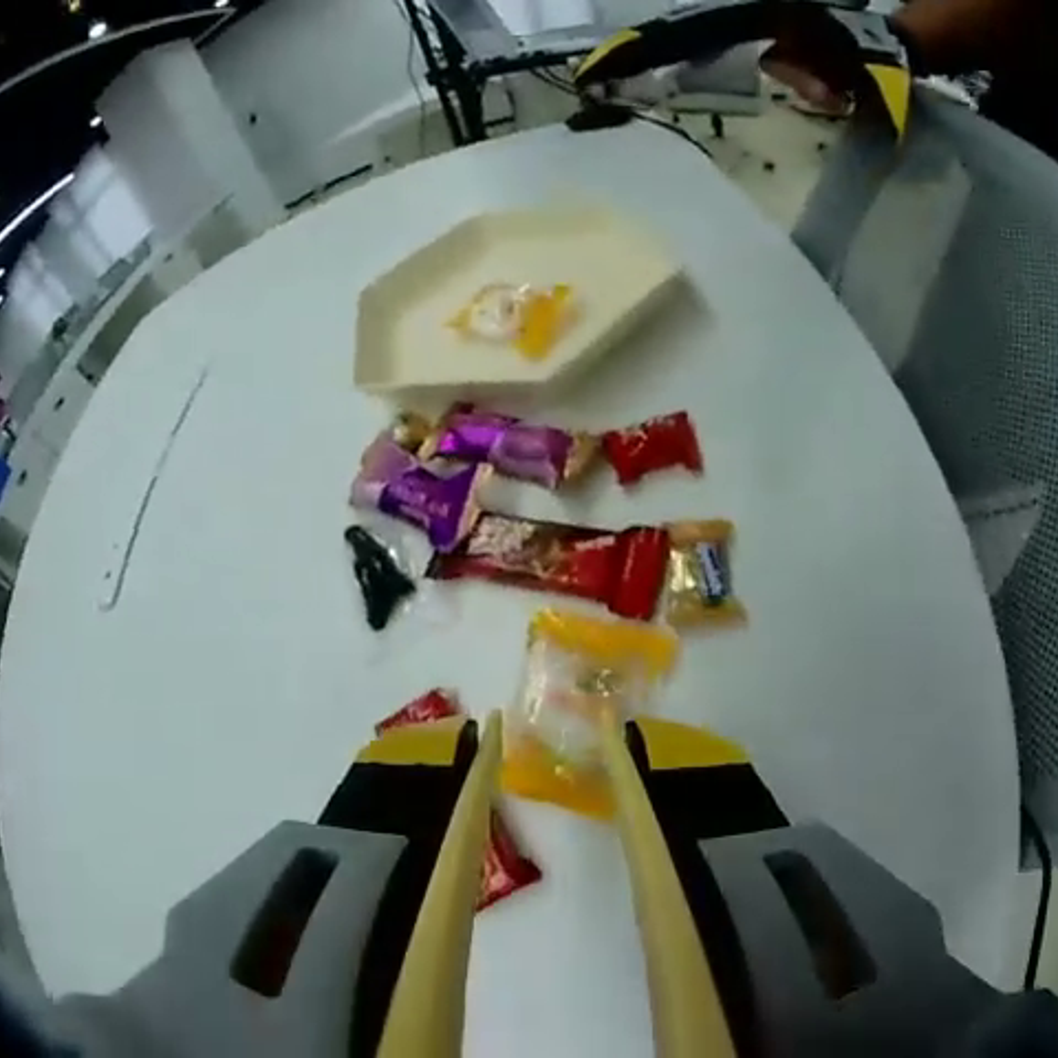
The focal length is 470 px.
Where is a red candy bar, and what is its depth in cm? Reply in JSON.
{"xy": [556, 556], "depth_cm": 18.0}
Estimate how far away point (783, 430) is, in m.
0.197
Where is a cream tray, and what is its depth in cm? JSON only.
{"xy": [466, 355], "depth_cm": 26.4}
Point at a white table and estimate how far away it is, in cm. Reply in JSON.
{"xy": [225, 660], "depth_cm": 20.9}
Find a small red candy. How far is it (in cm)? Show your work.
Pixel: (655, 448)
Opposite edges: (604, 459), (697, 440)
Apparent span = √((697 - 604)² + (459 - 440)²) = 95 px
Actual span ≈ 4.2 cm
Depth = focal length · actual span / apparent span = 470 · 4.2 / 95 = 20.8 cm
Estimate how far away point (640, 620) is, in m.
0.169
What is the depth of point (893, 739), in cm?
12.4
